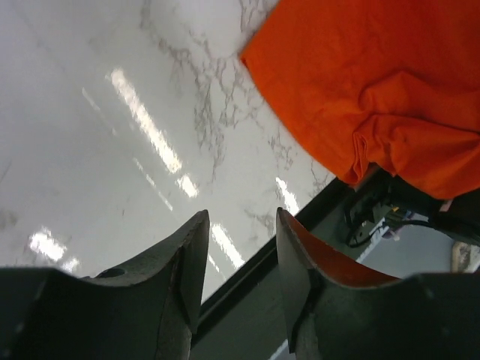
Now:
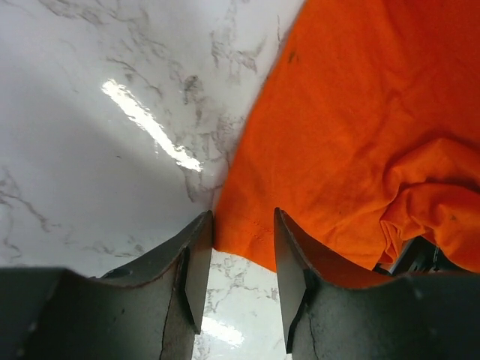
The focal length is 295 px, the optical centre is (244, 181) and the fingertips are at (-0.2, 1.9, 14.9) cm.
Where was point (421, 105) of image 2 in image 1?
[391, 47]
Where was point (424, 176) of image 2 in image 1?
[388, 106]
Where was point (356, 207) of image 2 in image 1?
[338, 101]
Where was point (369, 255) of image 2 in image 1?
[342, 160]
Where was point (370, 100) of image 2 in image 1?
[357, 31]
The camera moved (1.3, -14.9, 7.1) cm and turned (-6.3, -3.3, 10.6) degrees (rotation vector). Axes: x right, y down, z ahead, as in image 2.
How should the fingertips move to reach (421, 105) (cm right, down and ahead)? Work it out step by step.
Match in image 1: (391, 47)
Lens distortion: small
Corrected for the turn = (391, 47) rotated by (6.3, 3.3, -10.6) degrees = (390, -29)
Shift in y = -29 - 105 = -134 px
Pixels from centre = -29 - 181 = -210 px
Depth = (focal length · move down - pixels from centre · move ahead) / shift = (295 · (-14.9) - (-210) · 7.1) / (-134) = (-4395.5 - (-1491)) / (-134) = -2904.5 / (-134) = 21.7 cm
Right of the camera ≈ 13.2 cm
Down from the camera ≈ -5.7 cm
Offset = (right, down, depth) - fingertips = (13.2, -5.7, 21.7) - (-0.2, 1.9, 14.9) = (13.4, -7.6, 6.8) cm
Between the fingers? no
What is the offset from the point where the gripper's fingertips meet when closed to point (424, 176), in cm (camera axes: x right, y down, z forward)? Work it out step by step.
Match in image 1: (388, 106)
Lens distortion: small
Corrected for the turn = (388, 106) rotated by (6.3, 3.3, -10.6) degrees = (395, 38)
Shift in y = 38 - 176 = -138 px
Pixels from centre = 38 - 181 = -143 px
Depth = (focal length · move down - pixels from centre · move ahead) / shift = (295 · (-14.9) - (-143) · 7.1) / (-138) = (-4395.5 - (-1015.3)) / (-138) = -3380.2 / (-138) = 24.5 cm
Right of the camera ≈ 15.2 cm
Down from the camera ≈ -0.4 cm
Offset = (right, down, depth) - fingertips = (15.2, -0.4, 24.5) - (-0.2, 1.9, 14.9) = (15.4, -2.3, 9.6) cm
Between the fingers? no
